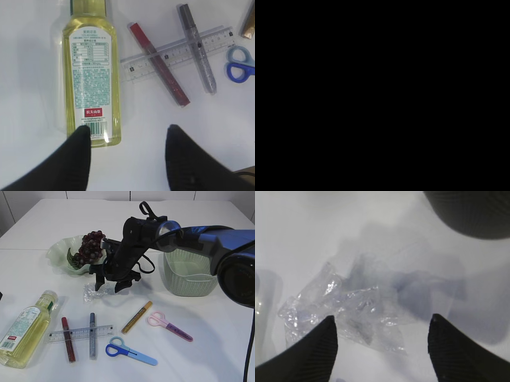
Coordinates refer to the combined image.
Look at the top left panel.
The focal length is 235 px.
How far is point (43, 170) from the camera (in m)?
0.08
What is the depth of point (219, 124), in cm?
33.9
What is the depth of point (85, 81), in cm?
24.4
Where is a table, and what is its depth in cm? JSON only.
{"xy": [14, 67], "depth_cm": 29.1}
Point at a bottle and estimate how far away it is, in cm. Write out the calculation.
Location: (88, 73)
Edge pixels: (63, 61), (118, 58)
Span in the image = √((118 − 63)² + (61 − 58)²) = 55 px
Real span ≈ 5.9 cm
Depth = focal length × real span / span in the image = 235 × 5.9 / 55 = 25.2 cm
